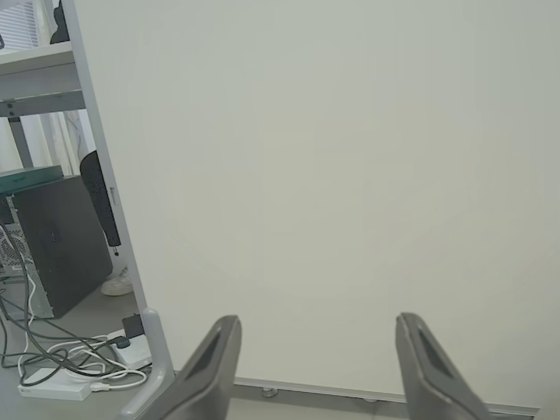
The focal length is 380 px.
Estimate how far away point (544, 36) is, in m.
0.476
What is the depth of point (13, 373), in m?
1.024
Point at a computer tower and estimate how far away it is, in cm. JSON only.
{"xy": [45, 213], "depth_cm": 128.7}
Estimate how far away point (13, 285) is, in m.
1.255
